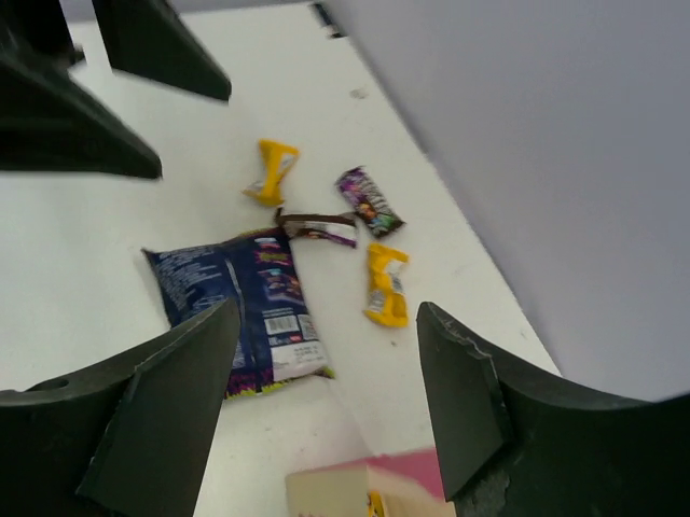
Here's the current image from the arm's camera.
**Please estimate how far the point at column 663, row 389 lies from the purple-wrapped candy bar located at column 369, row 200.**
445 mm

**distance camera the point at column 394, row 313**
570 mm

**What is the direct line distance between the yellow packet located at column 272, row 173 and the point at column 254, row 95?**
207 mm

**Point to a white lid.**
Not in view

